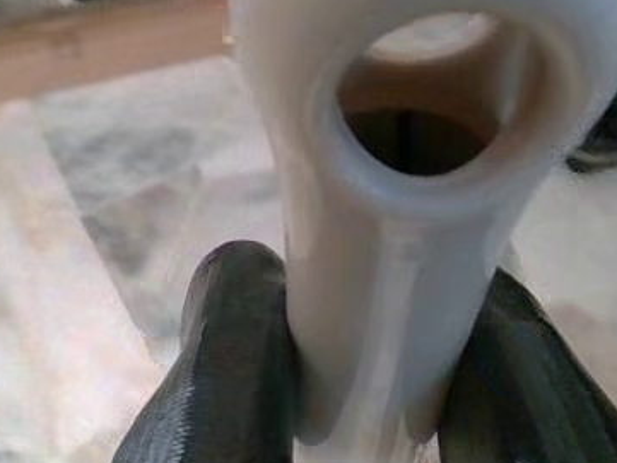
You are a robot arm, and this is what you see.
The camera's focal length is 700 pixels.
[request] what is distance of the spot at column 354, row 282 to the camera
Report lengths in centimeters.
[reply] 6.5 centimeters.
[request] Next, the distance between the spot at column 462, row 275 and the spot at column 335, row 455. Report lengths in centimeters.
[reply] 3.7 centimeters.
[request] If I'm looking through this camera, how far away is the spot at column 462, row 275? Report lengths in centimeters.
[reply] 6.6 centimeters.
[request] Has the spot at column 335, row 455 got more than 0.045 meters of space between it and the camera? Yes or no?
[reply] Yes.
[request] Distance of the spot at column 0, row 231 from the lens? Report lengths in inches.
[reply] 36.1 inches.
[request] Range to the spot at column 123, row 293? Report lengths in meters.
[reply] 0.888 meters.
